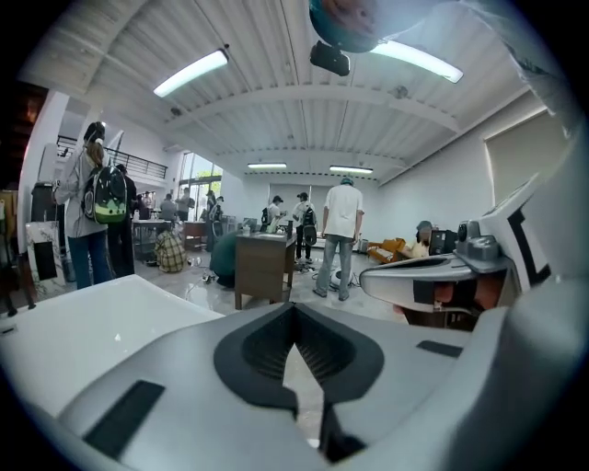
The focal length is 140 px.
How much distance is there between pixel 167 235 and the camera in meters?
1.730

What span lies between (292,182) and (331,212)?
11.681ft

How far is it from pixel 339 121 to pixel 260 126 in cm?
155.0

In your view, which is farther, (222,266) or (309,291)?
(309,291)

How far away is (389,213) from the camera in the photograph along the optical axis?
3.983 meters

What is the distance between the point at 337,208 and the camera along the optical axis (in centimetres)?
156.4

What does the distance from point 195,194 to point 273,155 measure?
285.0 centimetres

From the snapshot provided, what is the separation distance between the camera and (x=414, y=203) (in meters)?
2.771

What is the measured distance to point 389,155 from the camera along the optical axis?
2.864 metres

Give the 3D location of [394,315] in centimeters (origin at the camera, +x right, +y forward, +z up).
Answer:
(113.5, 125.2, -91.3)

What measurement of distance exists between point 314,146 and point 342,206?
7.996 ft

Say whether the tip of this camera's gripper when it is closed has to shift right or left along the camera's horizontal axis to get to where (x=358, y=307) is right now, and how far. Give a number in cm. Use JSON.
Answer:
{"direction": "right", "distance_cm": 75.1}

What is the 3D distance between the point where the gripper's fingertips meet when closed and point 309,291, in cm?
188.9

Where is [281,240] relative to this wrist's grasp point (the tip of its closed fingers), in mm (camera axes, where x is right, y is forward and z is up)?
(-122, 1059, 7)

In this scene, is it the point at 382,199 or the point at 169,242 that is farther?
the point at 382,199

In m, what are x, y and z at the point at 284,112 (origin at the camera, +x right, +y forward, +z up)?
(-0.172, 1.984, 2.170)

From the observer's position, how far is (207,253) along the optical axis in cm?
311.8

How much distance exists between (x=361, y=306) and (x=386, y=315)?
0.306 meters

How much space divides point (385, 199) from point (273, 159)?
155.89 inches

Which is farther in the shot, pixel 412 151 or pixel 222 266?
pixel 412 151

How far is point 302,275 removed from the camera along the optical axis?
2.391m

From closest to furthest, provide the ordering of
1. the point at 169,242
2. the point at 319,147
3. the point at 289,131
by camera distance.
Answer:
the point at 169,242, the point at 289,131, the point at 319,147

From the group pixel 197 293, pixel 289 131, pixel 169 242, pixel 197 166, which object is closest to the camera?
pixel 197 293

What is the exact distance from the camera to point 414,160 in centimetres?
246.0

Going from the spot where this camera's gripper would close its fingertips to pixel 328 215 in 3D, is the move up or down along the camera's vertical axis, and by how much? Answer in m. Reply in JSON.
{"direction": "up", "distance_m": 0.290}

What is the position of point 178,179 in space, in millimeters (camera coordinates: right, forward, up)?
(-3874, 3645, 1844)

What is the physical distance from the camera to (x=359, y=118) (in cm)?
187.4
